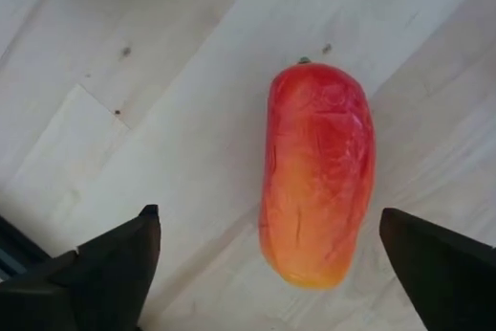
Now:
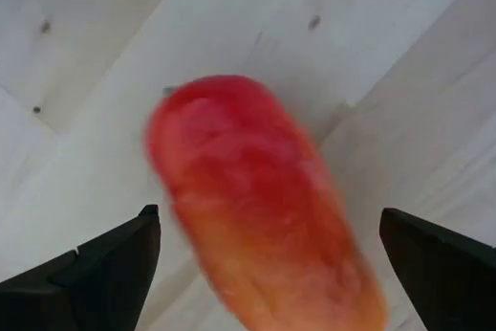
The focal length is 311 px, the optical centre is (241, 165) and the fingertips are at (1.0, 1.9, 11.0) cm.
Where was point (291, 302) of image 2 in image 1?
[310, 239]
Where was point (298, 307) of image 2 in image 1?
[312, 244]
